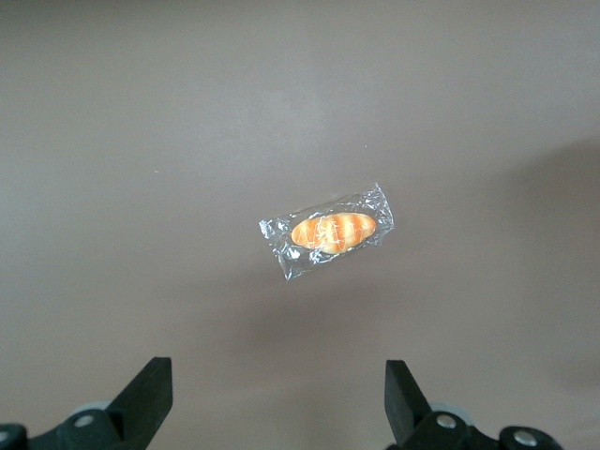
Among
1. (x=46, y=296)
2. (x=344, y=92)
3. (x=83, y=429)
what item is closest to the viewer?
(x=83, y=429)

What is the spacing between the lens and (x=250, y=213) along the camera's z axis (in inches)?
23.28

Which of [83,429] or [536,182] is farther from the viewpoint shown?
[536,182]

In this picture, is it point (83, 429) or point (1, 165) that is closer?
point (83, 429)

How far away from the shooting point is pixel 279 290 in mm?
613

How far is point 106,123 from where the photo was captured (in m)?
0.563

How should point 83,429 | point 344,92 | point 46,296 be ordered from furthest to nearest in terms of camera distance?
point 46,296, point 344,92, point 83,429

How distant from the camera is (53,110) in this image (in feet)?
1.828

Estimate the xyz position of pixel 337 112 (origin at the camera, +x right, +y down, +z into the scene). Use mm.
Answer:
(54, -184, 571)

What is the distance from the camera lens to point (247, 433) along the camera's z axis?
0.652 meters

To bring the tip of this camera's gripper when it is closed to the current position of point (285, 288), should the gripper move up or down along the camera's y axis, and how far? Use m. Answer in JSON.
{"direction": "down", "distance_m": 0.045}

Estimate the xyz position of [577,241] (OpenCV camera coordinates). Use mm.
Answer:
(467, 19, 613)

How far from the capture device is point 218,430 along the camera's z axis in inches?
25.56

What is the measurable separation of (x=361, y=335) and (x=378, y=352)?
45mm

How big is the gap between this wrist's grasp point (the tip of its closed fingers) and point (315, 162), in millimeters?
448

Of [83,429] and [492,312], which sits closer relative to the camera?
[83,429]

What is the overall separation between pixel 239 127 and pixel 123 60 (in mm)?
200

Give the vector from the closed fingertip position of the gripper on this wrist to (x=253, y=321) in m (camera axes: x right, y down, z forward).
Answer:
(-0.072, 0.103, 0.456)

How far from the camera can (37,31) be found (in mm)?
541

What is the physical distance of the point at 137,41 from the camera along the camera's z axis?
547mm

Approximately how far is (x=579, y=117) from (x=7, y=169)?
0.913 metres

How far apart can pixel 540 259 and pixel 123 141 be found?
0.715 metres

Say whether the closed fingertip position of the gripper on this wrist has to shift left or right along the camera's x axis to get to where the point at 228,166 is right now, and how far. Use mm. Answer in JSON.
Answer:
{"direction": "left", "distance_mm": 106}

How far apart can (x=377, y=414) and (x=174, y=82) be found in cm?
65.7

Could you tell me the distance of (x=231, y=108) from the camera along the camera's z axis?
566 millimetres

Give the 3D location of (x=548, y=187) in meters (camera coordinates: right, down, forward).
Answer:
(0.408, -0.071, 0.598)

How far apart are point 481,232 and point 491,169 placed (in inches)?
4.11
